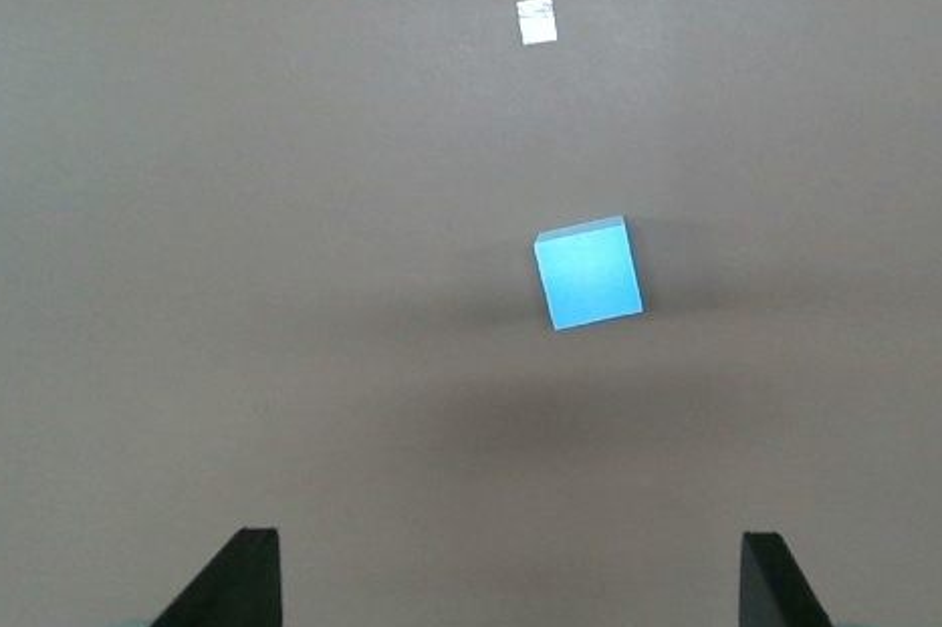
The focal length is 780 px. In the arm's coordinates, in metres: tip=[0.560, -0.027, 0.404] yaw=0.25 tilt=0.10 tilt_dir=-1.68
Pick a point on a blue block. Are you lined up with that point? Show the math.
Blue block: pixel (585, 259)
Spot straight below the gripper: (566, 244)
Offset right in the image ≈ 0.013 m
Offset up in the image ≈ -0.010 m
Image right, in the arm's axes = (cos(yaw), sin(yaw)) = (cos(0.25), sin(0.25)) = (0.969, 0.247)
Image up, in the arm's axes = (-sin(yaw), cos(yaw)) = (-0.247, 0.969)
Move = offset right × image right + offset up × image up = 0.013 × (0.969, 0.247) + (-0.010) × (-0.247, 0.969) = (0.015, -0.006) m
Goal = tip + move = (0.560, -0.027) + (0.015, -0.006) = (0.575, -0.033) m
Length of the move = √(0.015² + (-0.006)²) = 0.016 m
Lined up (within 0.02 m)? 0.016 < 0.02, so yes
